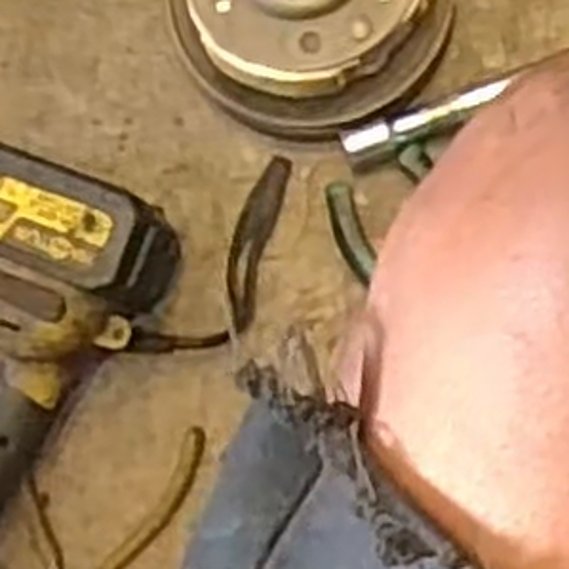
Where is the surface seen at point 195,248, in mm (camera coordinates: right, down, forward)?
(-46, -19, 692)

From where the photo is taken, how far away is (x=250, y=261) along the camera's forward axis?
27.13 inches

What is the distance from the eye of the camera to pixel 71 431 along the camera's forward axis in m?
0.68

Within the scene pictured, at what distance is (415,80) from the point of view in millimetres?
680

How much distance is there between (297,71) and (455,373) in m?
0.38

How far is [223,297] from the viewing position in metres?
0.69

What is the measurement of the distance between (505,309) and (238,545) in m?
0.09

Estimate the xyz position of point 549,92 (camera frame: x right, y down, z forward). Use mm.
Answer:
(54, -40, 272)

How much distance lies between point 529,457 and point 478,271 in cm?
4.0

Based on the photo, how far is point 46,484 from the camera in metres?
0.68

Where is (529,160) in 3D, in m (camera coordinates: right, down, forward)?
(0.049, -0.025, 0.264)

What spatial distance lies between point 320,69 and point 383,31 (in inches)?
1.39

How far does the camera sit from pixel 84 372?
26.99 inches

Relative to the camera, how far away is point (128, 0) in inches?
28.57

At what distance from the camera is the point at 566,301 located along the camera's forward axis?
25.0cm

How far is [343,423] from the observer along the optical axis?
29.2 centimetres
